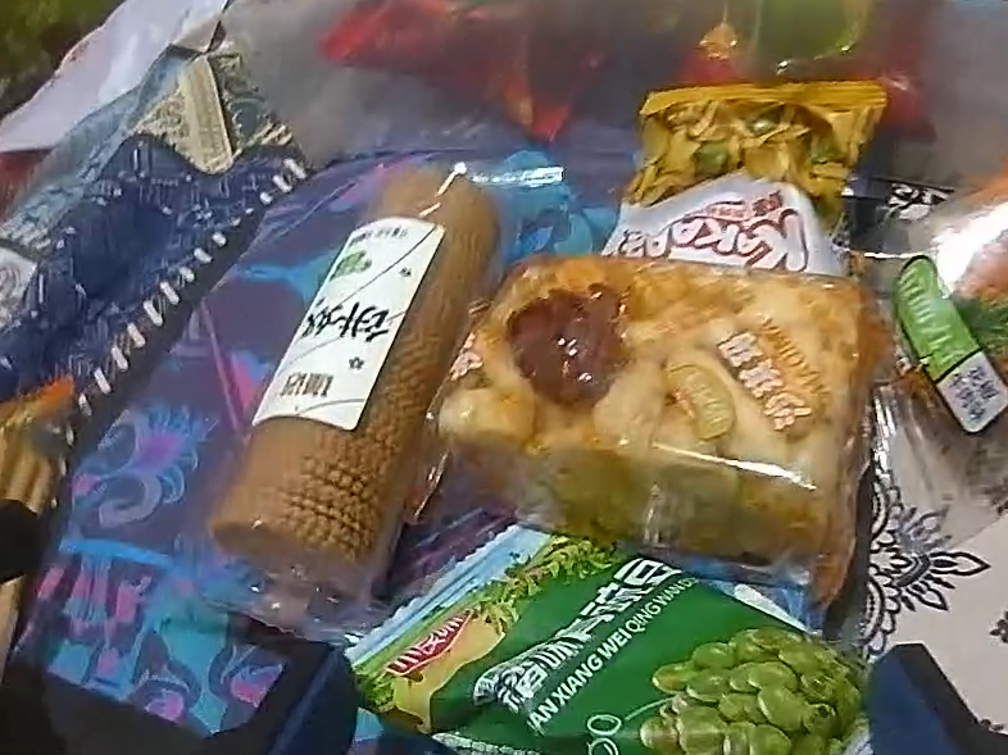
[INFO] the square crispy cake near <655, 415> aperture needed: 7 cm.
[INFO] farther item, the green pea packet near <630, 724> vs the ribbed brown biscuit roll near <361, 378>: The ribbed brown biscuit roll.
